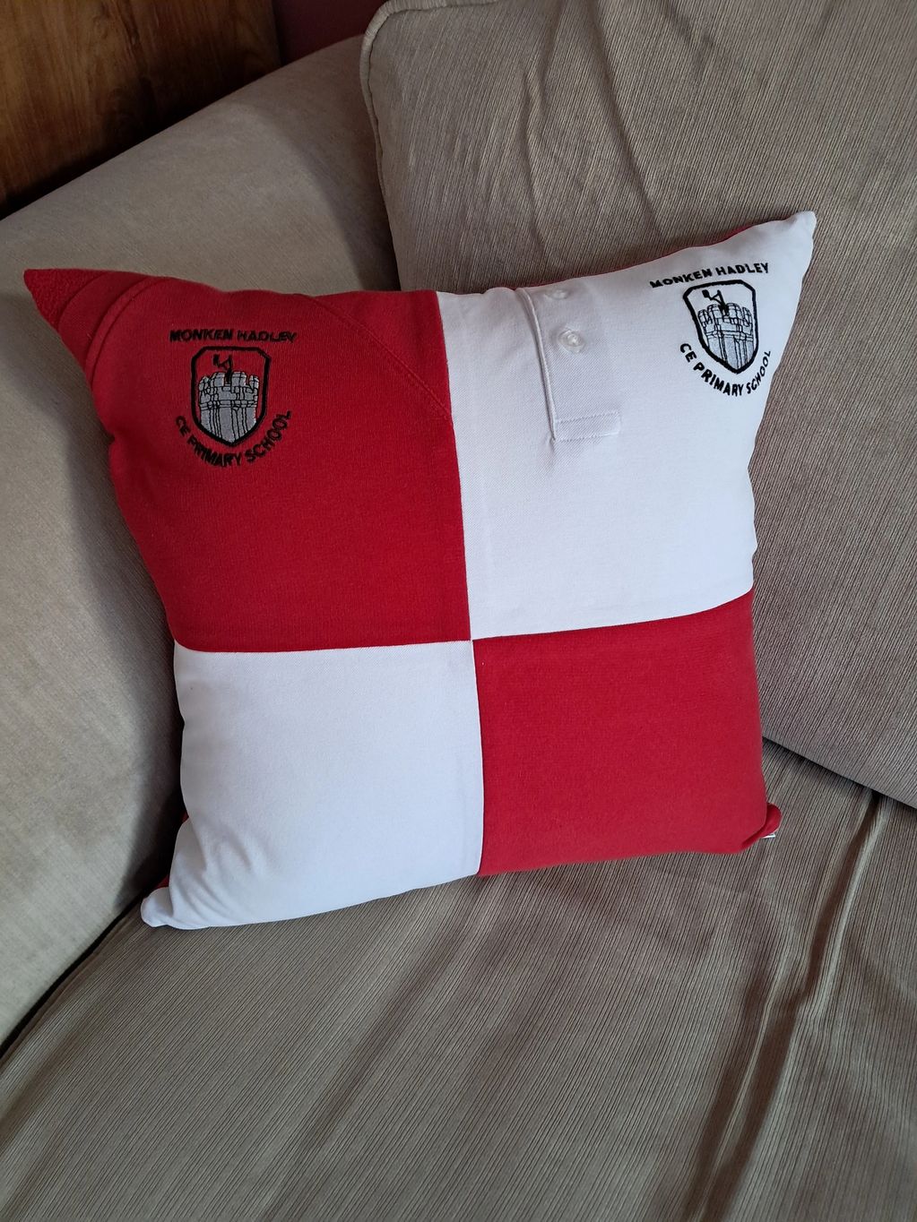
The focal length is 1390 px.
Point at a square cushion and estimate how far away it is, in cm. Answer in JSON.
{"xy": [449, 567], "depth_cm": 84.0}
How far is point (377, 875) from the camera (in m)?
0.887
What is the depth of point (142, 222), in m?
1.001
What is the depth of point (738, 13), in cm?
88.1
